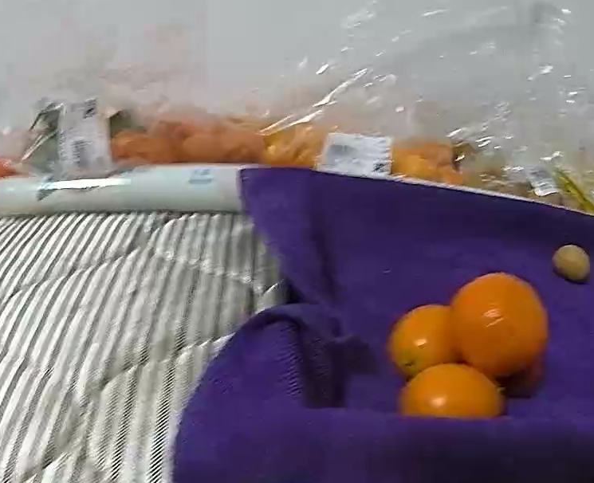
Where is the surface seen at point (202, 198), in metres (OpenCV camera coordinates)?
(-0.064, -0.031, 0.332)

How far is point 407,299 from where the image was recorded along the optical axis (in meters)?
0.255

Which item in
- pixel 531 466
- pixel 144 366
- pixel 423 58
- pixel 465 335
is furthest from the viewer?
pixel 423 58

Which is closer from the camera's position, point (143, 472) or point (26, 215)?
point (143, 472)

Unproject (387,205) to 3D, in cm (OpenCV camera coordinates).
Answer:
(5.7, -2.4, 31.3)

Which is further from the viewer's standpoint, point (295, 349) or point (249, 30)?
point (249, 30)

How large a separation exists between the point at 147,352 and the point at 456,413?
139 mm

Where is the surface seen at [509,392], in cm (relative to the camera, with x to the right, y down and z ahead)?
(9.1, 6.2, 18.9)

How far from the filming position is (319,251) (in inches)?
9.98

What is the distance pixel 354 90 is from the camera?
15.95 inches

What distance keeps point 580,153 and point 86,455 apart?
1.370 ft

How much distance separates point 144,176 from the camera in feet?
1.085

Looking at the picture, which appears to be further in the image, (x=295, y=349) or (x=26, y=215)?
(x=26, y=215)

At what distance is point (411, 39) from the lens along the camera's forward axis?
0.393 m

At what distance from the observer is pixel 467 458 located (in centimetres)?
14.0

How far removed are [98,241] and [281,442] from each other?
21.7 cm

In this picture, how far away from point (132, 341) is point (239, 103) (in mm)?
264

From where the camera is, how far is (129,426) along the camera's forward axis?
0.581 feet

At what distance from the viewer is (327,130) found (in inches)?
15.93

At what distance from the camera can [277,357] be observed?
0.525 ft

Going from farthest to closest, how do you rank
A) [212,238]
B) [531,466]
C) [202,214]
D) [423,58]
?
[423,58] → [202,214] → [212,238] → [531,466]

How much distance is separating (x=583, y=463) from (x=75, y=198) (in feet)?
1.117

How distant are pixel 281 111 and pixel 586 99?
0.903 feet
